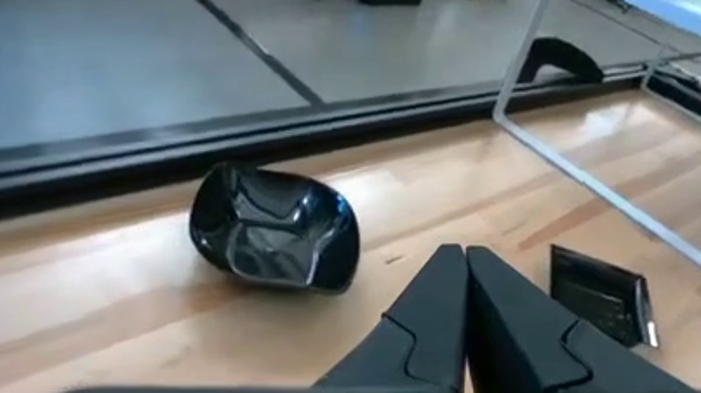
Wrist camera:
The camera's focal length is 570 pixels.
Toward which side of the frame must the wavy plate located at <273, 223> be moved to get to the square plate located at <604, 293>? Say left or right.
right
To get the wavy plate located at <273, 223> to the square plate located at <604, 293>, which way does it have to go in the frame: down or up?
down
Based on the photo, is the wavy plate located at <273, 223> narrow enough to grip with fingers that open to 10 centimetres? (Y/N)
Y
